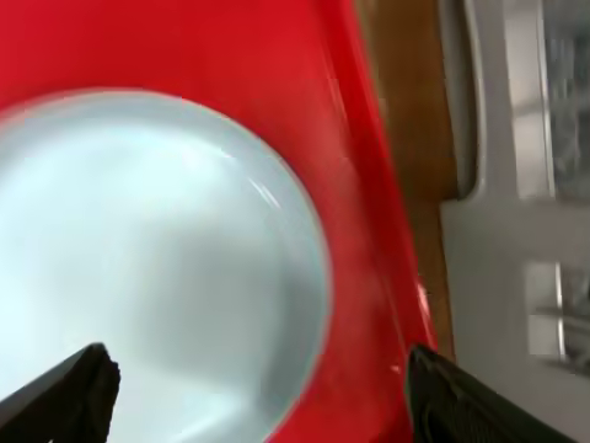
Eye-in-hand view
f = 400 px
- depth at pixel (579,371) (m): 0.219
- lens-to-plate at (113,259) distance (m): 0.171
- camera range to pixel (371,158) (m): 0.227
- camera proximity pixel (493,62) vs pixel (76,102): pixel (76,102)
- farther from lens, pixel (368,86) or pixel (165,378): pixel (368,86)
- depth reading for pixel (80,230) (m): 0.163
